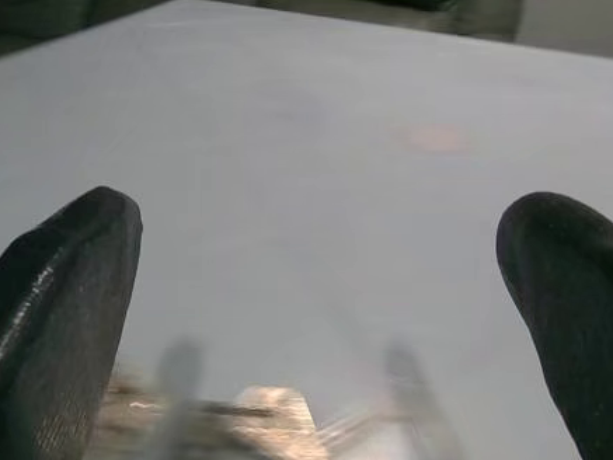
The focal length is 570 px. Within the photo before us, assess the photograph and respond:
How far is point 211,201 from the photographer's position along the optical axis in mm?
320

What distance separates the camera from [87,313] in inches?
2.98

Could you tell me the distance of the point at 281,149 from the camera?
0.390 m

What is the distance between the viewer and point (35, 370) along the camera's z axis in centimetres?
6.2

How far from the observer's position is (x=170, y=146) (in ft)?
1.217

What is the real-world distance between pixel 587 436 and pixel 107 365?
0.228ft

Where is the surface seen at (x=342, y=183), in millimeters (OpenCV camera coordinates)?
(22, -30, 358)

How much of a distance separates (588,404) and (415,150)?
1.133 ft

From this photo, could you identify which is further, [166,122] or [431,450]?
[166,122]

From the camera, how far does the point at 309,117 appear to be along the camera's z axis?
0.444 metres

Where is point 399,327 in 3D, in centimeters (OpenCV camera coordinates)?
(3.9, 4.0, 24.7)

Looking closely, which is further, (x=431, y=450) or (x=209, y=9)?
(x=209, y=9)

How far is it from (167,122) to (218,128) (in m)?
0.037

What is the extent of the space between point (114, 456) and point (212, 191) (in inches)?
7.01

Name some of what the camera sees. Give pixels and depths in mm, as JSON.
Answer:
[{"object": "keys", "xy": [264, 414], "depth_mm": 197}]

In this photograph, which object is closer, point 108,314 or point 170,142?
point 108,314

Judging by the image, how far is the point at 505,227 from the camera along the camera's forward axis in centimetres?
10.4

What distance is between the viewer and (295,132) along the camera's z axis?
416 mm
